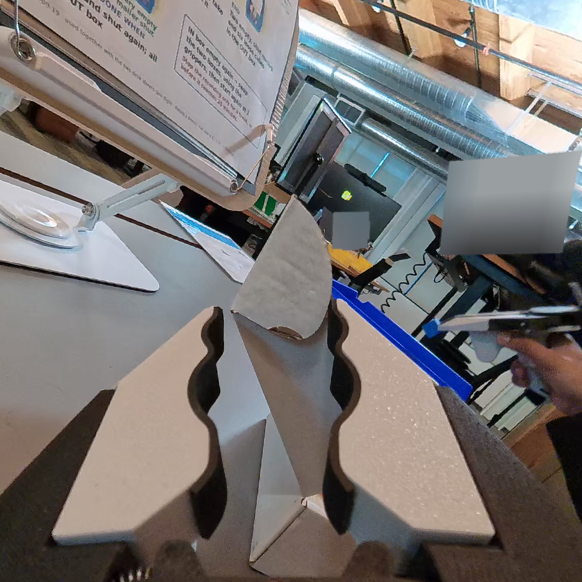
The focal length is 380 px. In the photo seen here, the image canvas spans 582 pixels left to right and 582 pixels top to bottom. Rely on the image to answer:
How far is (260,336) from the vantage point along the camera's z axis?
145mm

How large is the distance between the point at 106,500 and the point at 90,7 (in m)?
0.30

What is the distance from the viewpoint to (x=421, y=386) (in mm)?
93

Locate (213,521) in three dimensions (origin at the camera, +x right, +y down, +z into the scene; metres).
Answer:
(-0.016, 0.047, 0.070)

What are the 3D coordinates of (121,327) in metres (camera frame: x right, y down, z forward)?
(-0.143, 0.035, 0.315)

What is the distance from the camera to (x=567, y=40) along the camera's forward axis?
384.4 centimetres

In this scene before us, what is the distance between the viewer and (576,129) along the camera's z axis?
474.1cm

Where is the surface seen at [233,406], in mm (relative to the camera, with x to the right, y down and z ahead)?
(-50, 103, 315)

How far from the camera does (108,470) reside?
0.220ft

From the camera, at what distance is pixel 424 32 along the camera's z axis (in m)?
5.03

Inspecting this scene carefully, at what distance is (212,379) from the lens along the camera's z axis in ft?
0.33

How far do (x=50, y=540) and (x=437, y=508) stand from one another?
0.07m

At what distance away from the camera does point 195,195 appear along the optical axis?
2.73 m

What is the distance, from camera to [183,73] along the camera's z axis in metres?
0.33
